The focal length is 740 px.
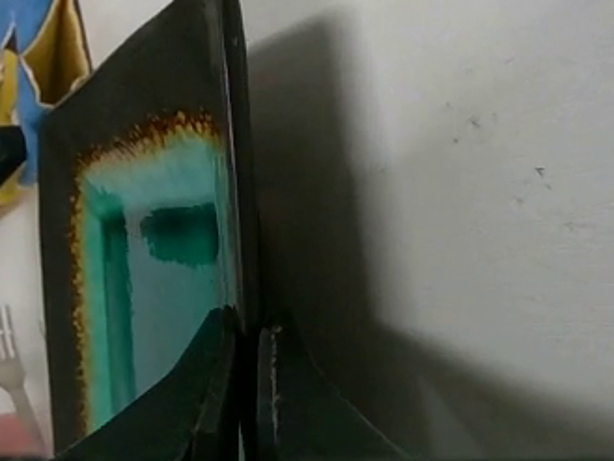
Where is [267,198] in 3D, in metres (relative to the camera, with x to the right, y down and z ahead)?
(-0.009, -0.007, 0.173)

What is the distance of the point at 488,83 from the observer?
0.11 meters

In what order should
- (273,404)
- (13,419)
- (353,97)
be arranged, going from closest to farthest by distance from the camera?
(273,404), (353,97), (13,419)

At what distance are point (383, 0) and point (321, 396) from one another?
0.224ft

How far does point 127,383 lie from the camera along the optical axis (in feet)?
0.68

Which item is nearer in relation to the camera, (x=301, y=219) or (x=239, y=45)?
(x=239, y=45)

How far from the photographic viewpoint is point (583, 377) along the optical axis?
0.351ft

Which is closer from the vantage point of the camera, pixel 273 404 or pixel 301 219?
pixel 273 404

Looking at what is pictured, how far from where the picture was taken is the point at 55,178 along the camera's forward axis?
235 millimetres

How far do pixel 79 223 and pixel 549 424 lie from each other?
0.15 meters

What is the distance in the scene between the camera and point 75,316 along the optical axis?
0.23m

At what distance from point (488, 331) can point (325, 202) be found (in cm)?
4.6

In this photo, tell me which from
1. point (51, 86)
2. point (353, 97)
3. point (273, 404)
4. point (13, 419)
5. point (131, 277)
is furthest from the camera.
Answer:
point (13, 419)

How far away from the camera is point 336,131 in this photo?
0.474 feet

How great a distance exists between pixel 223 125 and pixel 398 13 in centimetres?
3.7

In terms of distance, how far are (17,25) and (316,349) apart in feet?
0.79

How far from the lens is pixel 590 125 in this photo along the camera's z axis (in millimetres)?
98

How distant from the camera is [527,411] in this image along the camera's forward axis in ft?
0.38

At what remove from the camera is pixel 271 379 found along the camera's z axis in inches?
4.02

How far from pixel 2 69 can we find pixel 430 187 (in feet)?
1.01

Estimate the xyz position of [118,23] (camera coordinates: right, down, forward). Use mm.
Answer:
(-59, -65, 229)

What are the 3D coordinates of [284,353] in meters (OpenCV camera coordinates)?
(-0.003, 0.019, 0.113)

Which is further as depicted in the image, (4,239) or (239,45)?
(4,239)
